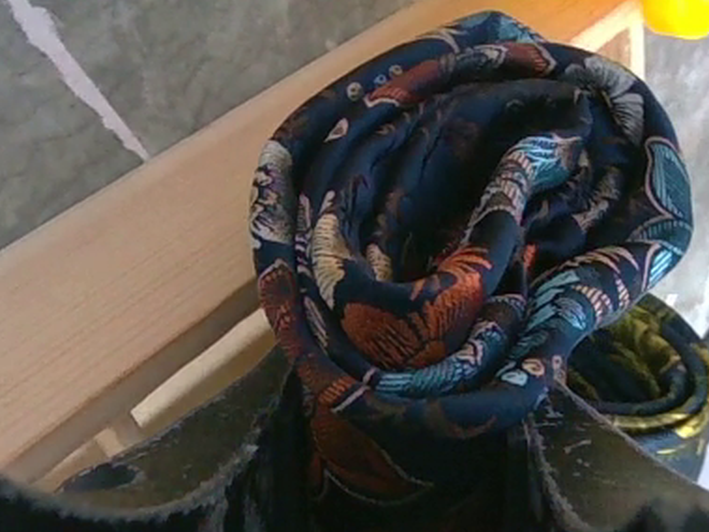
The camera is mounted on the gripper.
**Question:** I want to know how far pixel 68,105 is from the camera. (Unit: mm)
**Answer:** Approx. 166 mm

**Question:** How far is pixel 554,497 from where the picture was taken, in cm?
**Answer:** Approx. 6.9 cm

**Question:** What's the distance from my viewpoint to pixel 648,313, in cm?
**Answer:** Approx. 24.0 cm

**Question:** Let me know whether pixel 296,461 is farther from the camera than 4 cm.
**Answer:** Yes

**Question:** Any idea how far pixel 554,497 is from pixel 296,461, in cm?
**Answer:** Approx. 3.0 cm

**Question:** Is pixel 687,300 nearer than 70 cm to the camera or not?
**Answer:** Yes

